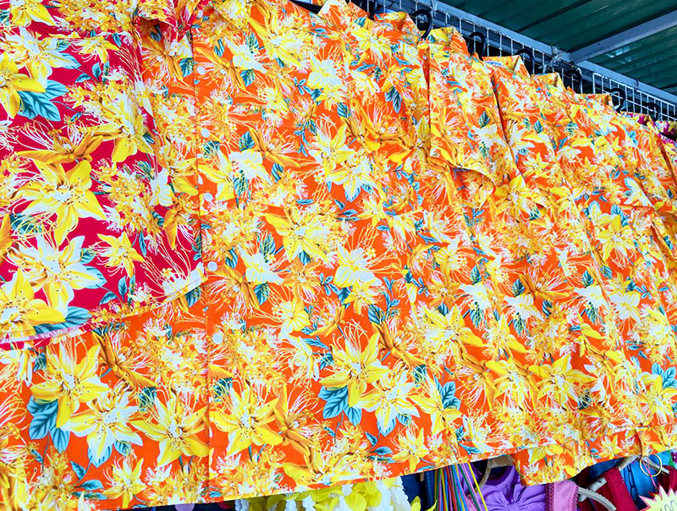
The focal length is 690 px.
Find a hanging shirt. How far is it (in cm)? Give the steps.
Position in the image: (559, 273)
Endpoints: (512, 57), (590, 429)
Apparent span = sqrt((590 - 512)**2 + (429 - 57)**2) = 380 px
Actual span ~ 68.0 cm
Depth = focal length * actual span / apparent span = 690 * 68.0 / 380 = 123.5 cm
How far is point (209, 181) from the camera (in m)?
1.008
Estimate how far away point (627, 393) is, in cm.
118.0
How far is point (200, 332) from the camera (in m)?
0.961
